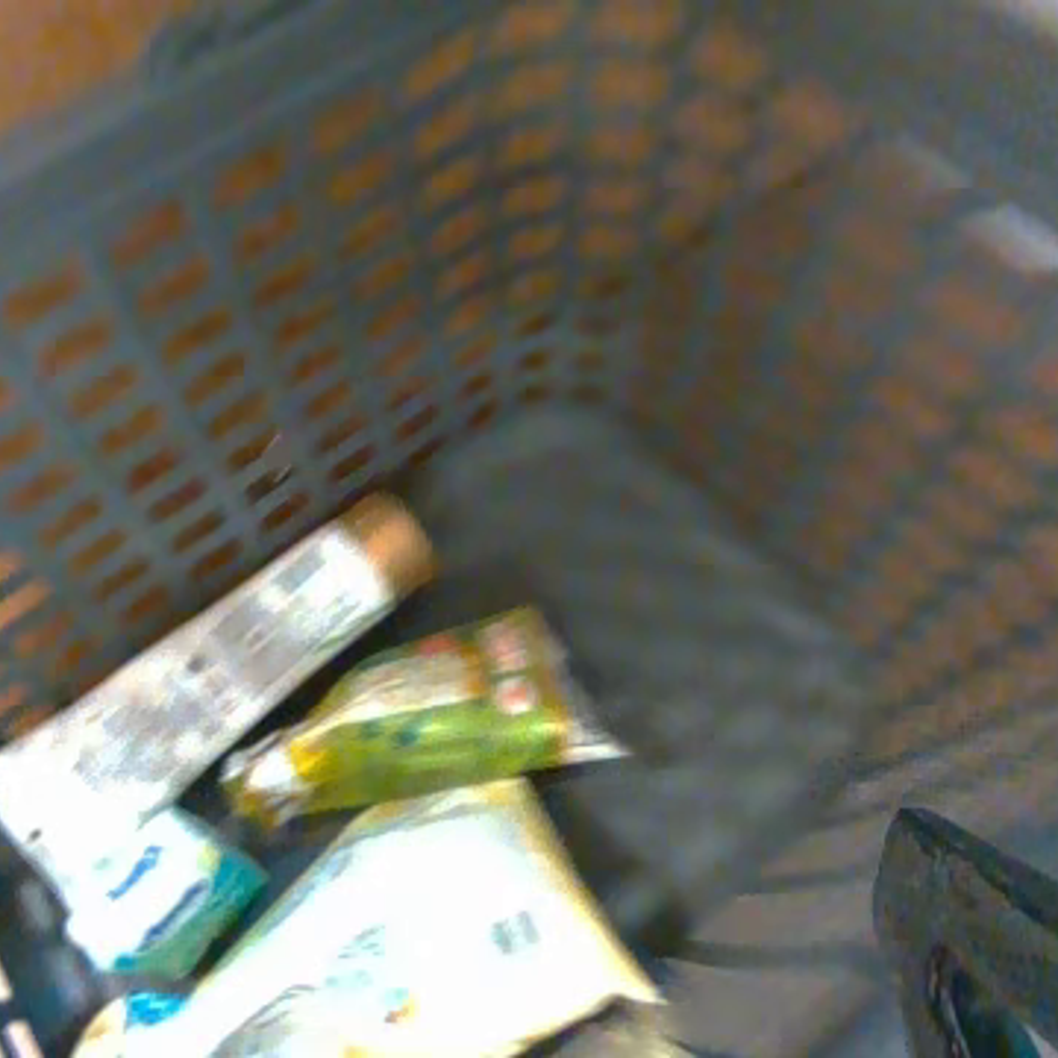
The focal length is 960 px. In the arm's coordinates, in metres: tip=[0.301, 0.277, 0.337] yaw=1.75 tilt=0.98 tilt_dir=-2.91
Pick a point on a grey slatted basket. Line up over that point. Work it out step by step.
Grey slatted basket: pixel (800, 321)
Going straight down, the gripper lands at: (493, 1018)
Gap right in the image ≈ 0.116 m
Gap up in the image ≈ 0.214 m
Image right, in the arm's axes = (cos(yaw), sin(yaw)) = (cos(1.75), sin(1.75)) = (-0.178, 0.984)
Image up, in the arm's axes = (-sin(yaw), cos(yaw)) = (-0.984, -0.178)
Move = gap right × image right + gap up × image up = 0.116 × (-0.178, 0.984) + 0.214 × (-0.984, -0.178) = (-0.231, 0.076) m
Goal = tip + move = (0.301, 0.277) + (-0.231, 0.076) = (0.070, 0.353) m
Distance to move = √((-0.231)² + 0.076²) = 0.243 m
Lined up already (within 0.02 m)? 0.243 ≥ 0.02, so no
